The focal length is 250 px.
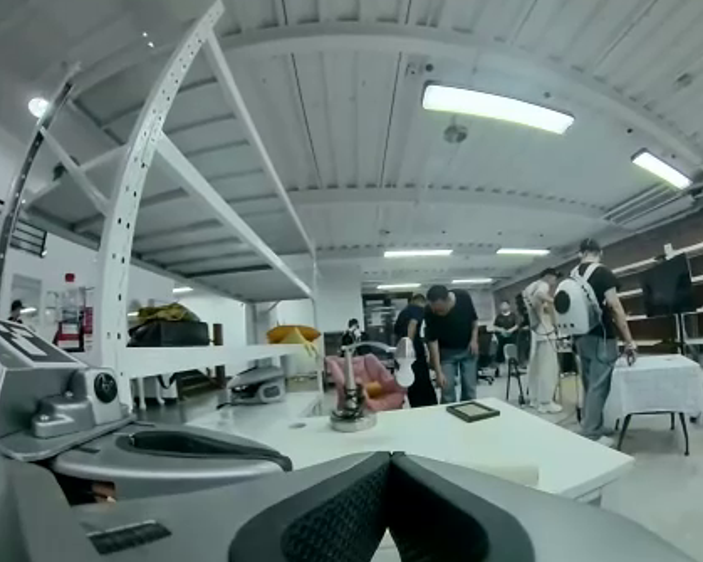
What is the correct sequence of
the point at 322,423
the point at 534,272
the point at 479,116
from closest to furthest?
the point at 322,423
the point at 479,116
the point at 534,272

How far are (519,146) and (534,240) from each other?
2711 millimetres

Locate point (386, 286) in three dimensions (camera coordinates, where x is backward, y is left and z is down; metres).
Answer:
(-4.995, -0.691, 0.093)

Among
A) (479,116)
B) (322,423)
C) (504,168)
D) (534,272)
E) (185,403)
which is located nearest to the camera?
(322,423)

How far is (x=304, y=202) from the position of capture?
9.664ft

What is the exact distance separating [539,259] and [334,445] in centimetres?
549.7

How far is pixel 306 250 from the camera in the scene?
2248 millimetres

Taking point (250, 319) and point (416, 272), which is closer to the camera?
point (250, 319)

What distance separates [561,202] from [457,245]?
6.436 ft

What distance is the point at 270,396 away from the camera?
1.534 m

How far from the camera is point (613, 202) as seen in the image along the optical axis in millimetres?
2579

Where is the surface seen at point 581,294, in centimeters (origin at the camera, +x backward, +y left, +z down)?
(-132.9, -157.6, 3.7)

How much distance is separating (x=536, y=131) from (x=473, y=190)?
1.118m

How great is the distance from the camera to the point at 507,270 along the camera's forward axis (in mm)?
4673

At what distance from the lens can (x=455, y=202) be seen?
2916 mm

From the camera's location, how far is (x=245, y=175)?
1.169 m

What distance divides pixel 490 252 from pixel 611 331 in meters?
3.403

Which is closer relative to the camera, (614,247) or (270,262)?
(270,262)

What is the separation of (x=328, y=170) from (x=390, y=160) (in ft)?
2.181

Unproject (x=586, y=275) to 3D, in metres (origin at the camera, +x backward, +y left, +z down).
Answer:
(-1.359, -1.655, -0.100)

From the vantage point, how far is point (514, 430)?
1.477 ft

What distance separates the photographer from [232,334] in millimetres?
5085

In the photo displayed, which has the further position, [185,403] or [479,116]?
[185,403]
